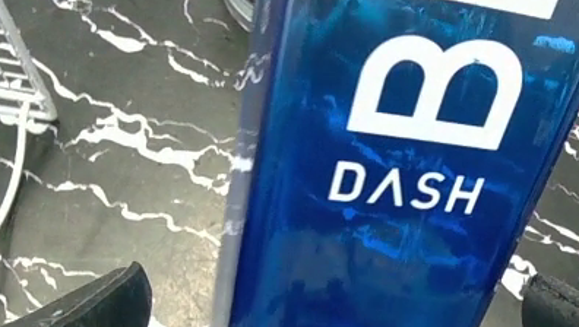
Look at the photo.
Operator: If you measured straight from the spot at pixel x=411, y=154 to the spot at pixel x=451, y=104 with a ruler, what would you get (m)? Just the number.
Robot: 0.011
Operator: What's the distance between the spot at pixel x=363, y=302 and the spot at pixel x=455, y=219 (m)? Just the number.
Robot: 0.027
Operator: The spot at pixel x=544, y=24 and the spot at pixel x=2, y=320: how much farther off is the second one (m)? Just the number.
Robot: 0.205
Operator: What's the depth of the spot at pixel x=203, y=94 in this frame (m)? Just the number.
Robot: 0.371
